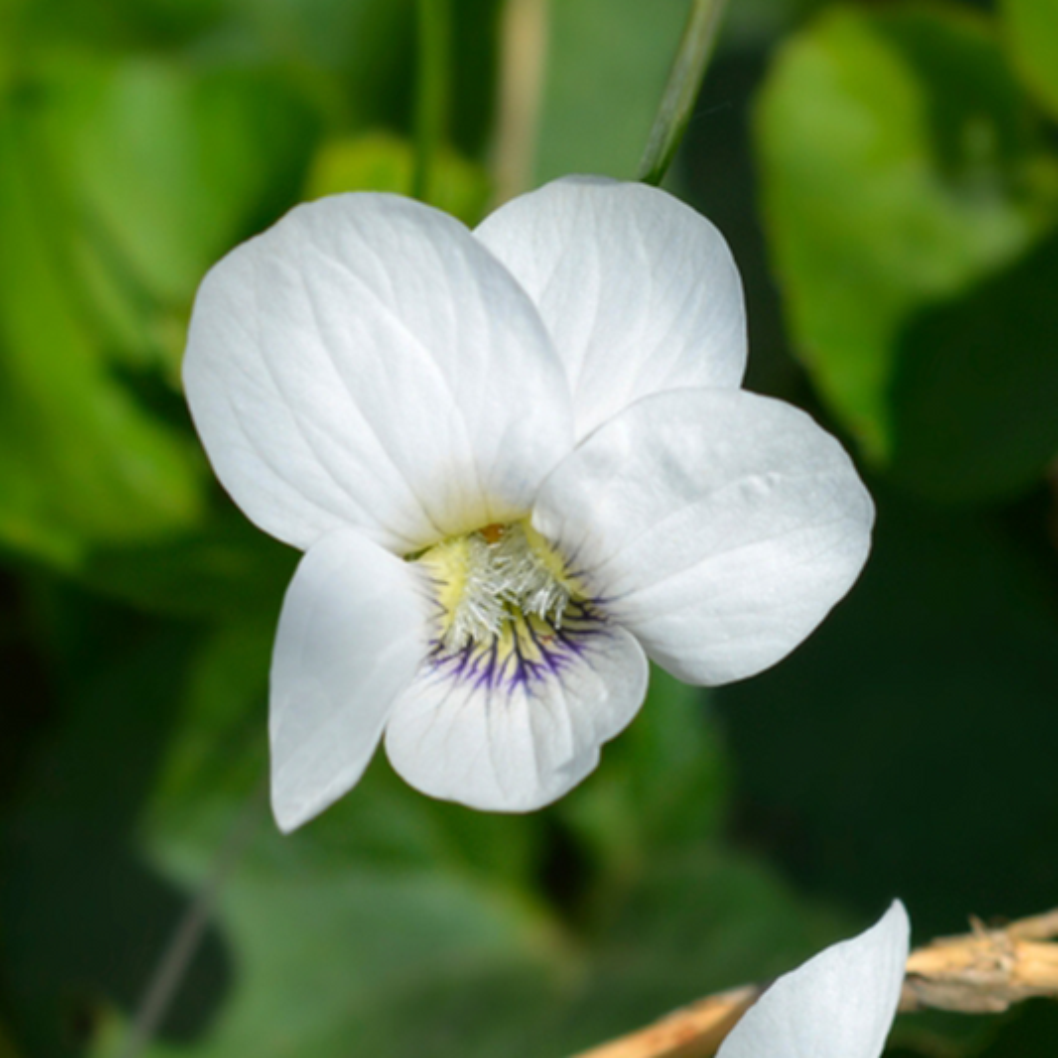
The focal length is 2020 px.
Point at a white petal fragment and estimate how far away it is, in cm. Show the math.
Pixel: (372, 378)
Endpoints: (197, 302), (562, 453)
Span in the image = sqrt((562 - 197)^2 + (453 - 302)^2) = 395 px
Physical span: about 1.2 cm
Depth = focal length * physical span / span in the image = 2020 * 1.2 / 395 = 6.1 cm
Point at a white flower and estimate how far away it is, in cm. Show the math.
Pixel: (507, 483)
Endpoints: (197, 310), (798, 638)
Span in the image = sqrt((798 - 197)^2 + (638 - 310)^2) = 685 px
Physical span: about 2.1 cm
Depth = focal length * physical span / span in the image = 2020 * 2.1 / 685 = 6.2 cm
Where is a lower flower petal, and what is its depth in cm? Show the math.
Pixel: (711, 529)
Endpoints: (540, 493), (866, 556)
Span in the image = sqrt((866 - 540)^2 + (556 - 493)^2) = 332 px
Physical span: about 1.0 cm
Depth = focal length * physical span / span in the image = 2020 * 1.0 / 332 = 6.1 cm
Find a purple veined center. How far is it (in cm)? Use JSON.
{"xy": [505, 608], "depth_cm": 7.0}
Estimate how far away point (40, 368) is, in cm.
10.3
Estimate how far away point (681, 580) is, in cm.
6.3
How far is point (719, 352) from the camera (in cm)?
6.4
